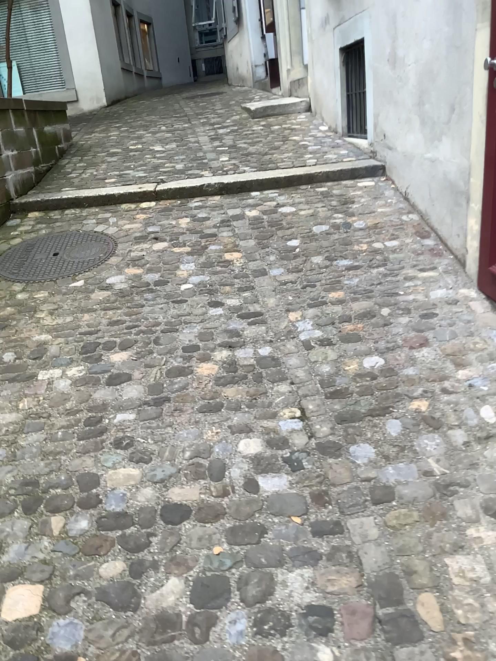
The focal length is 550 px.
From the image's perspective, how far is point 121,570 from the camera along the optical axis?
5.05 ft

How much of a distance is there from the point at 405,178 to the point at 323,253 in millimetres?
925

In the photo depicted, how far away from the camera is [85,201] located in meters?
4.05

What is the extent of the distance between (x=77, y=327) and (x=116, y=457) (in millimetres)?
911

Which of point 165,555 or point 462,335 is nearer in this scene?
point 165,555

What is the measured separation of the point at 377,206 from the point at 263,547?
2.59 m

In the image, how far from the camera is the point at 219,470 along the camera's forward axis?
183 centimetres

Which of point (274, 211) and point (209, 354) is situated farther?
point (274, 211)

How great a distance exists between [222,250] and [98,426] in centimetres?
151

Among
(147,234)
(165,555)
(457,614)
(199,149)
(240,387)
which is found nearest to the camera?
(457,614)

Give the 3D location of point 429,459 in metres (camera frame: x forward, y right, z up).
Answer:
(1.79, 0.59, -0.44)

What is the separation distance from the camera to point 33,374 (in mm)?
2303

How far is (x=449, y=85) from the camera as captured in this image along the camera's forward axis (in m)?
2.64

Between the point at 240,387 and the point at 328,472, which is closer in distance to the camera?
the point at 328,472

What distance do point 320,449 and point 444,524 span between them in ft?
1.50

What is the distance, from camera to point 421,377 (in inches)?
83.9

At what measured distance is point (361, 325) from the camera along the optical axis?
97.4 inches

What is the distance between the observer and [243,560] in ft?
5.08

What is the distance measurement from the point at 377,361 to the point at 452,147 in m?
1.21

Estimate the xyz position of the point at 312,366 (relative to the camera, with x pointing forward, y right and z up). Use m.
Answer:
(2.26, 0.27, -0.18)

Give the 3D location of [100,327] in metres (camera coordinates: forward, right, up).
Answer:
(2.59, -0.69, -0.02)

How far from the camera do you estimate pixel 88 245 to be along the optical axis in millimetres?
3422

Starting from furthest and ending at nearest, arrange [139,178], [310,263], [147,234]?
[139,178]
[147,234]
[310,263]
